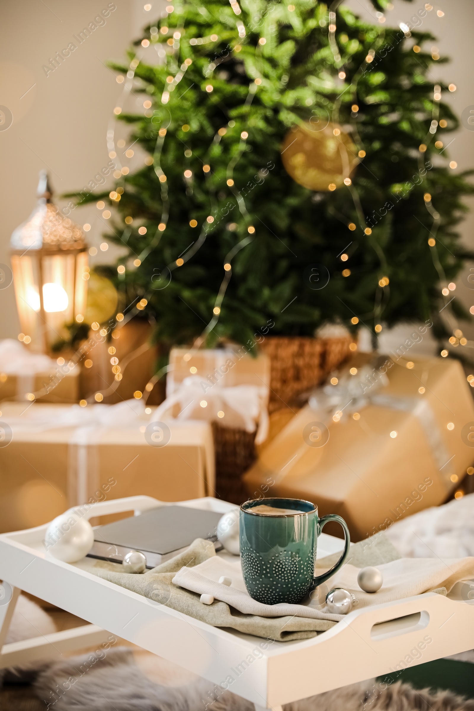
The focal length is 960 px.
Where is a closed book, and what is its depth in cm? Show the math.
Pixel: (155, 533)
Endpoints: (92, 546), (222, 515)
Apparent size = √((222 - 92)² + (546 - 515)²) = 134 px
Real size ≈ 16.4 cm
Depth = focal length × real size / apparent size = 960 × 16.4 / 134 = 117.5 cm
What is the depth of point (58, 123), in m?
2.485
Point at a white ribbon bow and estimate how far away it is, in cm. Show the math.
Pixel: (220, 401)
Endpoints: (166, 398), (267, 412)
Apparent size = √((267 - 166)² + (412 - 398)²) = 102 px
Real size ≈ 18.5 cm
Depth = focal length × real size / apparent size = 960 × 18.5 / 102 = 174.1 cm
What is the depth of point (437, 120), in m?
1.872
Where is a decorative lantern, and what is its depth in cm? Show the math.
Pixel: (48, 272)
Endpoints: (45, 172), (47, 351)
Apparent size = √((47 - 45)² + (351 - 172)²) = 179 px
Real size ≈ 35.9 cm
Depth = focal length × real size / apparent size = 960 × 35.9 / 179 = 192.5 cm
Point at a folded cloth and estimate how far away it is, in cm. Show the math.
Pixel: (222, 610)
Endpoints: (89, 571), (396, 557)
Apparent size = √((396 - 89)² + (571 - 557)²) = 307 px
Real size ≈ 33.3 cm
Depth = focal length × real size / apparent size = 960 × 33.3 / 307 = 104.1 cm
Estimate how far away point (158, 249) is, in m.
1.862
